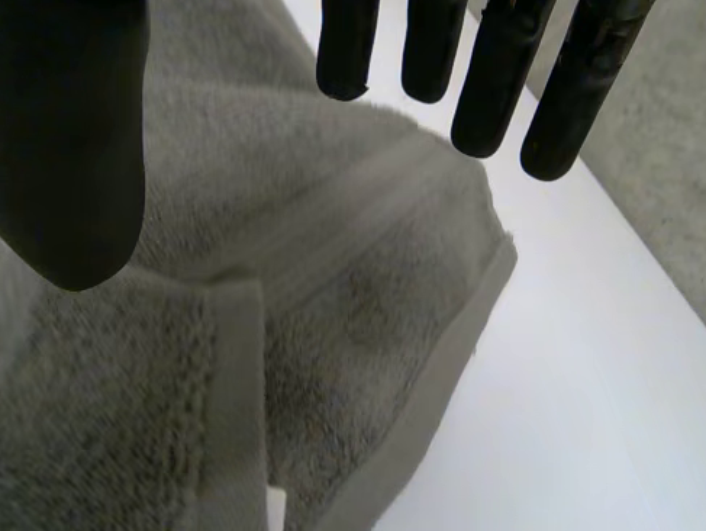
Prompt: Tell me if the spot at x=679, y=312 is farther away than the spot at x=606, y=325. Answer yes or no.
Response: Yes.

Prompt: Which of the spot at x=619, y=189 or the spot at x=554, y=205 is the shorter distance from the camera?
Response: spot at x=554, y=205

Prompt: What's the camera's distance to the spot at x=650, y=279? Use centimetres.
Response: 47.2

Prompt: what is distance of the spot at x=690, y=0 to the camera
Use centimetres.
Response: 46.6

